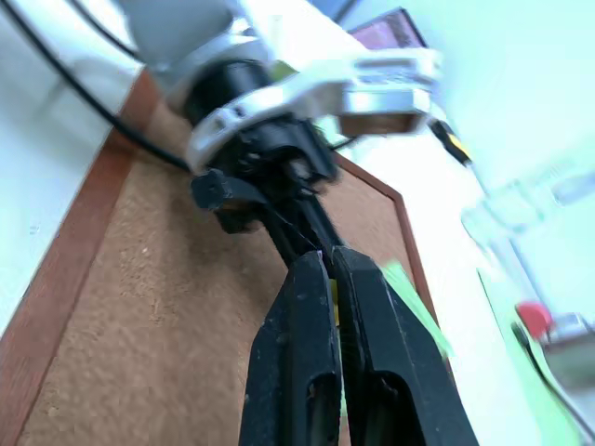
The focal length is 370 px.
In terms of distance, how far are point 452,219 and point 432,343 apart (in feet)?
1.624

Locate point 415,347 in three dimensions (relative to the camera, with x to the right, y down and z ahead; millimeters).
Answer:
(21, 22, 64)

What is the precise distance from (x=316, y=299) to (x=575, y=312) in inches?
25.25

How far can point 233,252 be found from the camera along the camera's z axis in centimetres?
21.2

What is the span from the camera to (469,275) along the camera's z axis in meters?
0.450

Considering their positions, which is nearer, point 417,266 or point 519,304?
point 417,266

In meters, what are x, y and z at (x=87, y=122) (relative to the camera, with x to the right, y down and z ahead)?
(-0.113, -0.056, 0.200)

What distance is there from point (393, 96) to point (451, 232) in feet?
1.226

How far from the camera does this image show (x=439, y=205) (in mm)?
512

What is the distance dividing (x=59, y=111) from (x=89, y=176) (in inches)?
1.87

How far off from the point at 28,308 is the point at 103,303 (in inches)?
1.02

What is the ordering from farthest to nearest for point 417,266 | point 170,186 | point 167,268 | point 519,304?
point 519,304
point 417,266
point 170,186
point 167,268

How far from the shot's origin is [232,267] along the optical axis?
0.206 metres

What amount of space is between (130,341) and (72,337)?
0.022 metres

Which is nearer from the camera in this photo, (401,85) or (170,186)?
(401,85)

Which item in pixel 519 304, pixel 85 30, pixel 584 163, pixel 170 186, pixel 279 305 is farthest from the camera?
pixel 519 304

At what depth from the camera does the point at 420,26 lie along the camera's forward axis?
3.219 feet

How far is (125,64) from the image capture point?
245mm

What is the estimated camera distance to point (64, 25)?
225 millimetres

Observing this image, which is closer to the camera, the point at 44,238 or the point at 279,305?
the point at 279,305

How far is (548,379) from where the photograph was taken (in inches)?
16.98

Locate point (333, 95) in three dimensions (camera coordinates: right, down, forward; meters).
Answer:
(0.018, -0.058, 0.165)

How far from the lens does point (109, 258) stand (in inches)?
6.36
